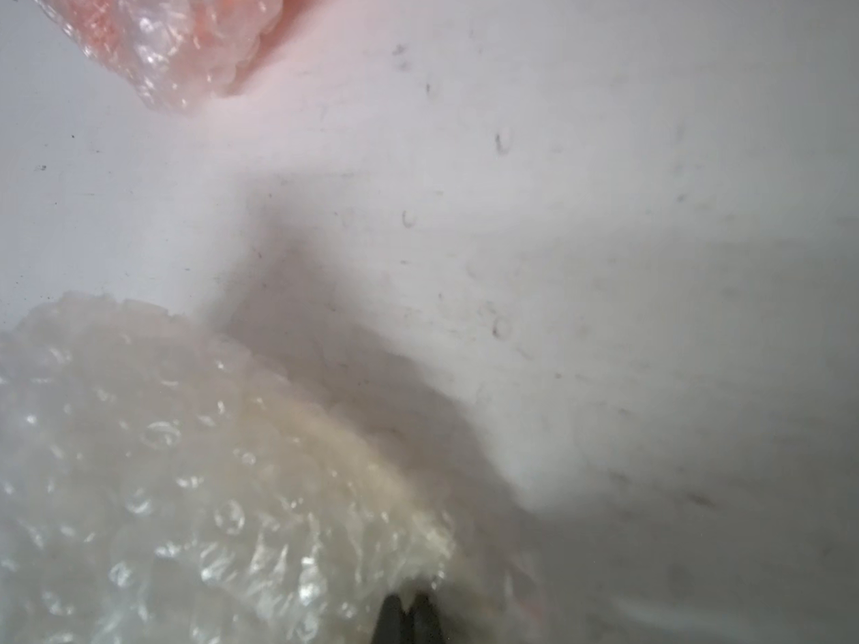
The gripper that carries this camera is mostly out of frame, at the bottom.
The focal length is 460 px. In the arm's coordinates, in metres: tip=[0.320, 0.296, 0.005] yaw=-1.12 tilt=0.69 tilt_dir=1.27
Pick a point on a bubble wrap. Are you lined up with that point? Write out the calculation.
Bubble wrap: at (99, 585)
Where the gripper would land if lowered vertically: (425, 604)
Gap right in the image: about -0.042 m
Gap up in the image: about 0.012 m
Image right, in the arm's axes = (cos(yaw), sin(yaw)) = (cos(-1.12), sin(-1.12)) = (0.436, -0.900)
Image up, in the arm's axes = (-sin(yaw), cos(yaw)) = (0.900, 0.436)
Move = gap right * image right + gap up * image up = -0.042 * (0.436, -0.900) + 0.012 * (0.900, 0.436) = (-0.008, 0.043) m
New position = tip + move = (0.320, 0.296) + (-0.008, 0.043) = (0.312, 0.339) m
Length of the move = sqrt((-0.008)^2 + 0.043^2) = 0.044 m
Lined up (within 0.02 m)? 0.044 >= 0.02, so no
